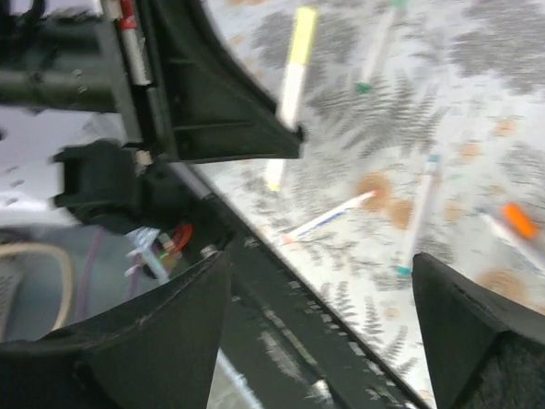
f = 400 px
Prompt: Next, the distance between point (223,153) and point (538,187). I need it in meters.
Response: 0.249 m

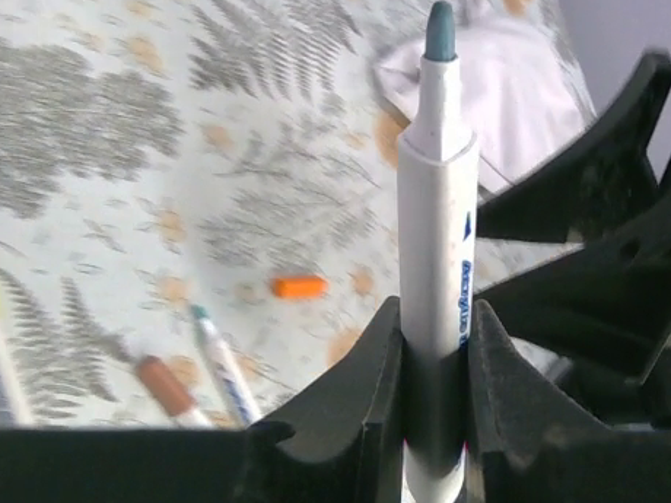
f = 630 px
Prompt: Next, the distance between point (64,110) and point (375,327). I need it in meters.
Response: 0.263 m

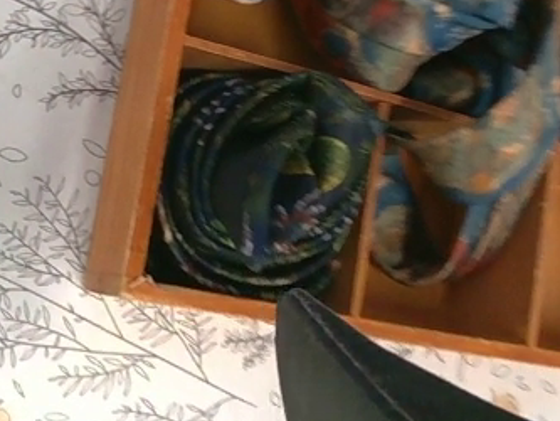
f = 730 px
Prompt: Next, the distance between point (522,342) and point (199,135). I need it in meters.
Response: 0.160 m

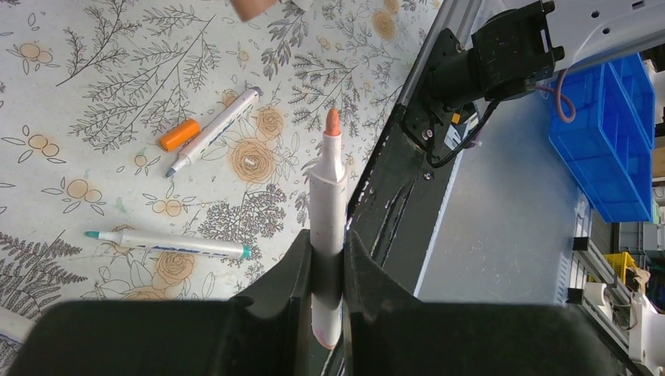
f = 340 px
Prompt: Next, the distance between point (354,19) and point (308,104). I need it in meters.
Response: 0.138 m

